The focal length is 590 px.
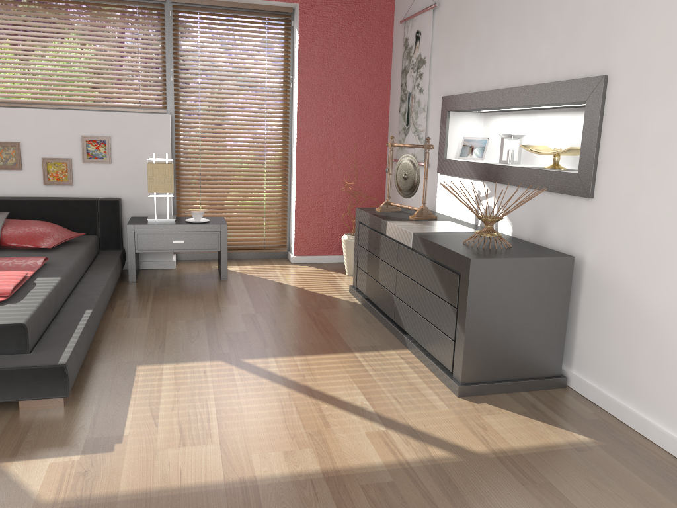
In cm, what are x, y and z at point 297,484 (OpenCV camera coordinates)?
(-13, 73, 186)

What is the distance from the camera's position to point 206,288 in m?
4.13

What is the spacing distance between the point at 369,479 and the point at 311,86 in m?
3.58

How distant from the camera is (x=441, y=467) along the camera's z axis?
198 cm

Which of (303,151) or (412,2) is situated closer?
(412,2)

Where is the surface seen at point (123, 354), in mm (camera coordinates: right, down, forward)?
(-1050, 493, 2868)

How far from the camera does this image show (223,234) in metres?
4.31

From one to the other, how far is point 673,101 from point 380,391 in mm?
1601

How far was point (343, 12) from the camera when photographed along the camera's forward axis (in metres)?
4.74

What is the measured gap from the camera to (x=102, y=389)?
2475 mm

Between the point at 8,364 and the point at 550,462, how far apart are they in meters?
2.03

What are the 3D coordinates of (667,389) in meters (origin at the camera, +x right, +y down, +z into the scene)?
(1.21, 0.50, 2.16)

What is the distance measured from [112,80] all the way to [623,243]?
3899 millimetres

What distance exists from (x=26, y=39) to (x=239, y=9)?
1609mm

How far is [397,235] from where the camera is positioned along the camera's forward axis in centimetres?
327

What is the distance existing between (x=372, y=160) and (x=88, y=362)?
3022mm

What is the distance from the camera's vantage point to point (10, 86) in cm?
440

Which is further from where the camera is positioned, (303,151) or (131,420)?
(303,151)

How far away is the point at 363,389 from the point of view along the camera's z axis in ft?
8.45

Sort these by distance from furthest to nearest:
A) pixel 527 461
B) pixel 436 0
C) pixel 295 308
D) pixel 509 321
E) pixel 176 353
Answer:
pixel 436 0 > pixel 295 308 > pixel 176 353 > pixel 509 321 > pixel 527 461

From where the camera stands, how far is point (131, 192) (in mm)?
4510

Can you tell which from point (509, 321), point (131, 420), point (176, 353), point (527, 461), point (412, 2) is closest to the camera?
point (527, 461)

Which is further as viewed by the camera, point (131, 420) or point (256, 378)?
point (256, 378)
